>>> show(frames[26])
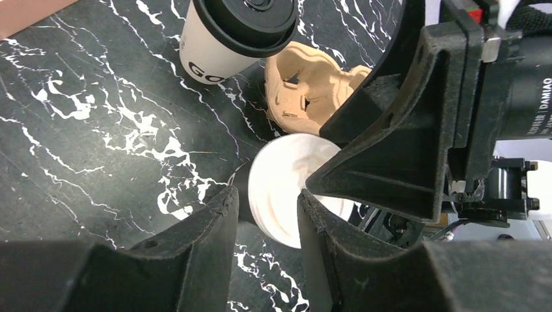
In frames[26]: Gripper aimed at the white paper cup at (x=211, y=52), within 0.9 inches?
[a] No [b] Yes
[a]
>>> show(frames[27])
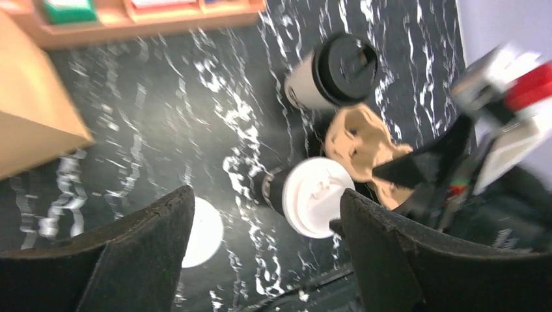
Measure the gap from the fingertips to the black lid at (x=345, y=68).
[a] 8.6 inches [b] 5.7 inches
[a]
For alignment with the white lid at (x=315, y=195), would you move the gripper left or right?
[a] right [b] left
[a]
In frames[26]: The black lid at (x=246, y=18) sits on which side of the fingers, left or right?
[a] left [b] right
[a]
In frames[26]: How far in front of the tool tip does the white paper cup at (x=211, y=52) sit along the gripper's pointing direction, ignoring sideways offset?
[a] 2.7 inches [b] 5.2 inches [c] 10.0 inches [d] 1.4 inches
[b]
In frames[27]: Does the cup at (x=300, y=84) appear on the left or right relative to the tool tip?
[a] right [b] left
[a]
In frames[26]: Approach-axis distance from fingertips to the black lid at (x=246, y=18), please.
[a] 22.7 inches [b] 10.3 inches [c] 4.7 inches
[c]
